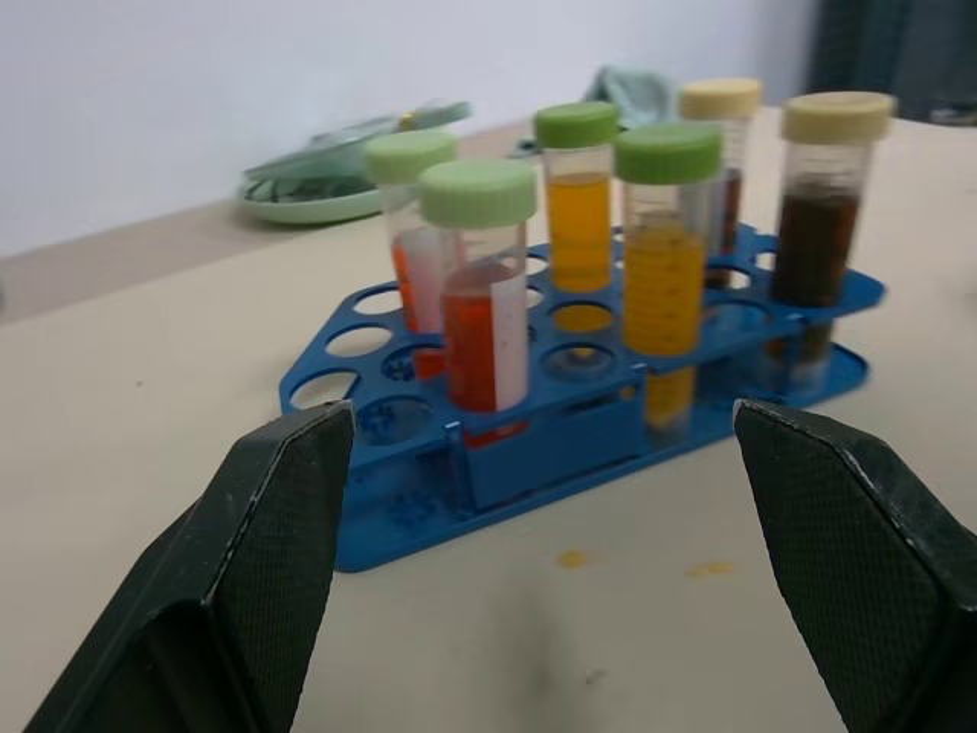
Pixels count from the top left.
Question: narrower than 7 centimetres, the green cap located at [466, 194]?
Answer: Yes

